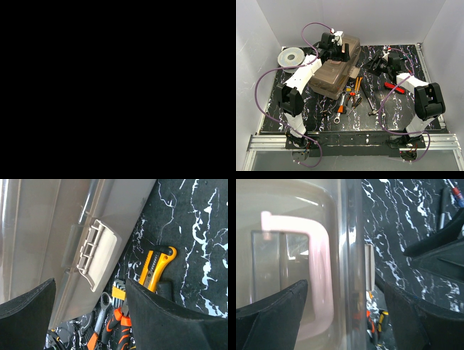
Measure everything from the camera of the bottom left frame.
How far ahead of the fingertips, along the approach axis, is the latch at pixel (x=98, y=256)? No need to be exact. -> About 7 cm, forward only.
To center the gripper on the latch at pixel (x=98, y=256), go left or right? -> right
